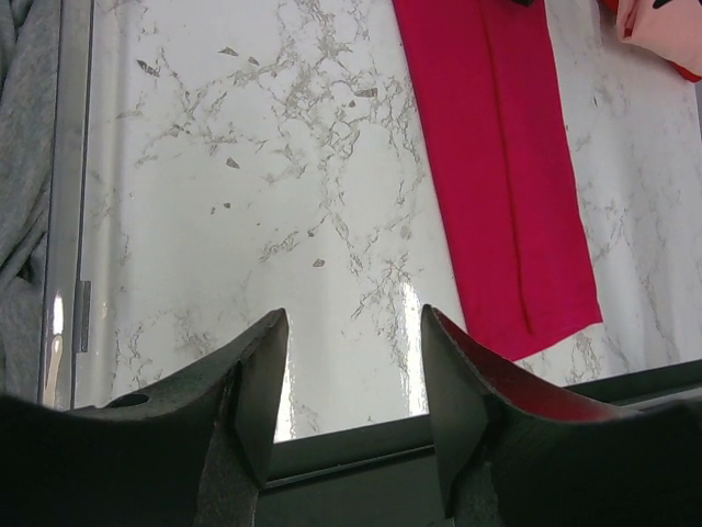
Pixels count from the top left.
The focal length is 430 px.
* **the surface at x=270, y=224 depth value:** 34.3 cm
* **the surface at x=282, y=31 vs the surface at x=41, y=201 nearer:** The surface at x=41, y=201
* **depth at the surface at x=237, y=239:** 33.0 cm
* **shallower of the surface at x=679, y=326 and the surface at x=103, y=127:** The surface at x=103, y=127
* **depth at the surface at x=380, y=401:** 37.4 cm
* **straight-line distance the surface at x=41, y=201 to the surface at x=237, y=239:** 12.6 cm
